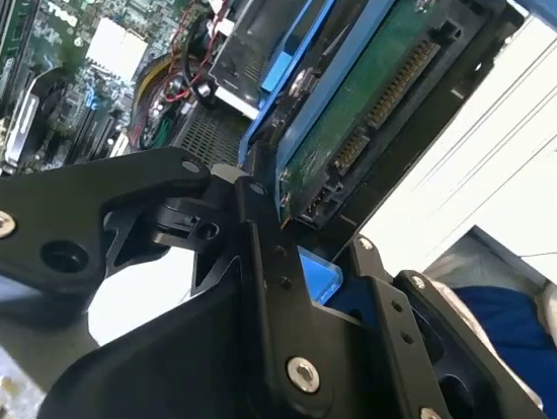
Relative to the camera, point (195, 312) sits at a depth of 77 mm.
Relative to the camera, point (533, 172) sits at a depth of 504 mm.
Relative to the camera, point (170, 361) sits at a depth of 66 mm.
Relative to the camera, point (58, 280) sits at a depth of 64 mm.
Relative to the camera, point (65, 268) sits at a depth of 70 mm.
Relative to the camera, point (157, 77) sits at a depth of 343 mm.
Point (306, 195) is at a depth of 118 mm.
